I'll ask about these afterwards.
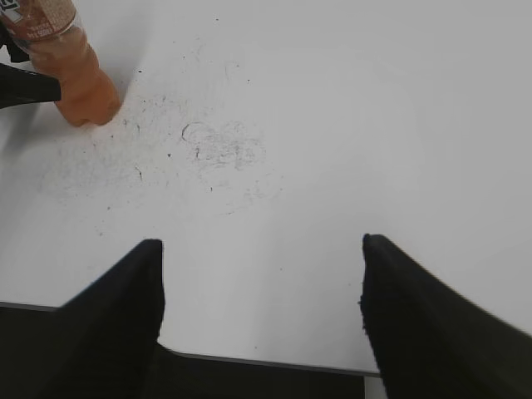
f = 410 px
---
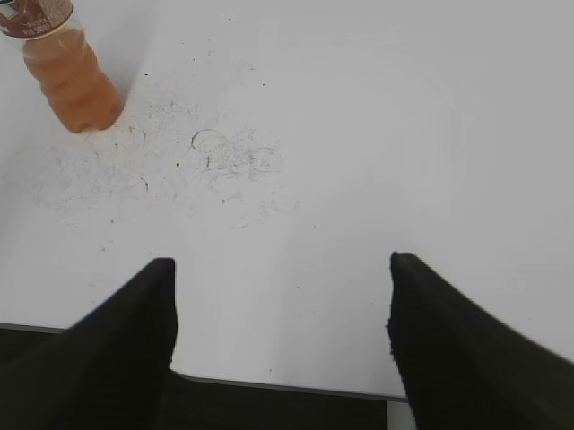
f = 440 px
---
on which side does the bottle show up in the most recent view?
left
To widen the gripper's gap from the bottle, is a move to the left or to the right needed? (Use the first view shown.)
right
